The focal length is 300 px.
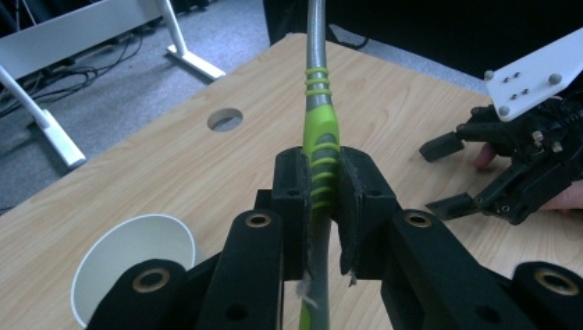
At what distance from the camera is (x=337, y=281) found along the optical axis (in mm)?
264

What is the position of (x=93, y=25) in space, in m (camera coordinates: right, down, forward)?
(-0.885, -0.624, 1.343)

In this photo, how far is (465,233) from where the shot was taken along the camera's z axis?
0.283 meters

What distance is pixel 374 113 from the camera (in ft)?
1.322

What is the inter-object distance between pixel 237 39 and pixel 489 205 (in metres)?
1.827

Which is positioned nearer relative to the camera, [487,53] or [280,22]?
[487,53]

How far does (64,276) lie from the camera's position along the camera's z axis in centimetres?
28.7

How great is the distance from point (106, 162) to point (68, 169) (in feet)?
3.487

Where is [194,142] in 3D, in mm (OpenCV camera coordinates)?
(-127, -29, 393)

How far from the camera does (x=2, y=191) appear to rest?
116.9cm

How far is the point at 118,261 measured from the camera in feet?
0.700

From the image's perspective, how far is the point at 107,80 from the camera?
1620 mm

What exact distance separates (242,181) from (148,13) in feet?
4.983

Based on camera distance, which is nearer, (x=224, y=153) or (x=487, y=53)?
(x=224, y=153)

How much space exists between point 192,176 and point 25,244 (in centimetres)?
18.0

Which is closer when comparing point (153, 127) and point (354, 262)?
point (354, 262)

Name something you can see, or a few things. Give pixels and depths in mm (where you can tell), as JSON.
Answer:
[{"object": "light wooden desk", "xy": [206, 178], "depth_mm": 352}, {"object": "white paper cup", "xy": [128, 265]}]

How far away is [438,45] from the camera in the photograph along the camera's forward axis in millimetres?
1182
